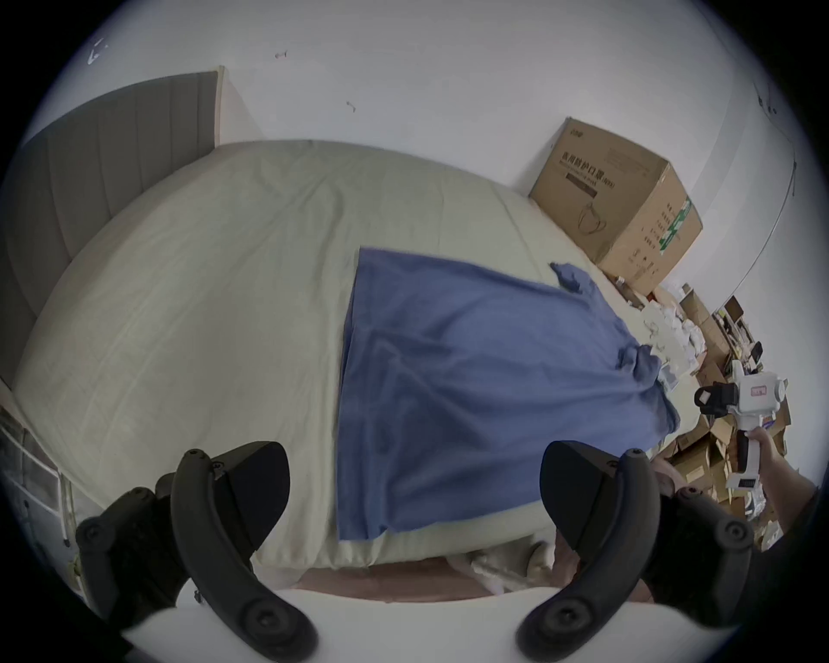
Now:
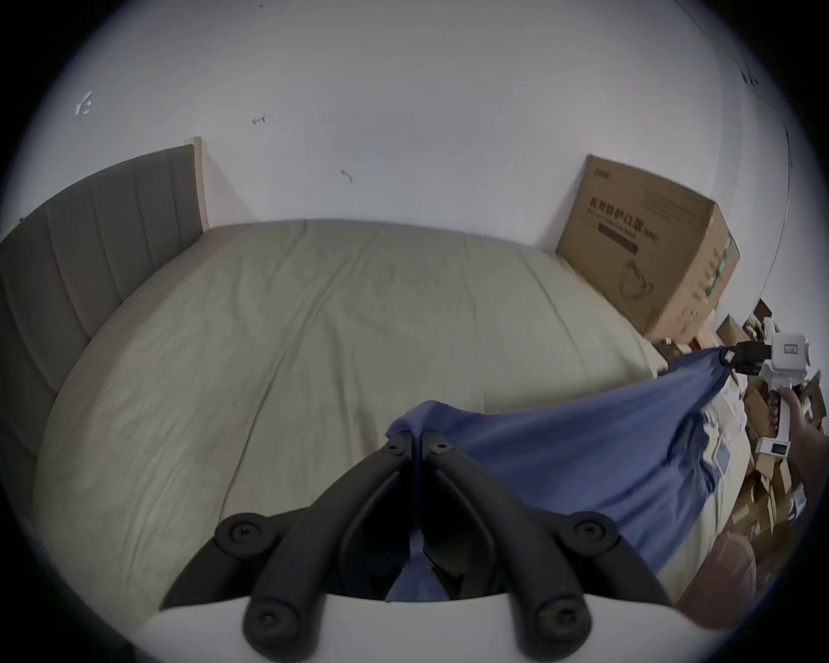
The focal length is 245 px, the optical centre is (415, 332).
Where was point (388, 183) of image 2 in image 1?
[386, 117]
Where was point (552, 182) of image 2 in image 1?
[530, 135]
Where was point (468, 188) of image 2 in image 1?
[454, 129]
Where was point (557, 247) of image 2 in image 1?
[530, 192]
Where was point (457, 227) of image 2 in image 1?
[441, 160]
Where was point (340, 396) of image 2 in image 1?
[339, 217]
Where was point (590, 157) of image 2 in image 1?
[569, 119]
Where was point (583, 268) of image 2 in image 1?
[550, 209]
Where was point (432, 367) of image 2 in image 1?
[406, 215]
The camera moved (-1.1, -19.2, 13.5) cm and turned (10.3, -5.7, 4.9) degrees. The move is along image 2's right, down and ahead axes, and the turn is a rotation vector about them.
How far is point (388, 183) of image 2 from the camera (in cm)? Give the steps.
In image 1: (386, 117)
Lens distortion: too large to triangulate
Depth by eye ≈ 75.3 cm
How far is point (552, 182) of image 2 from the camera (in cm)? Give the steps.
In image 1: (530, 135)
Lens distortion: too large to triangulate
Depth by eye ≈ 77.3 cm
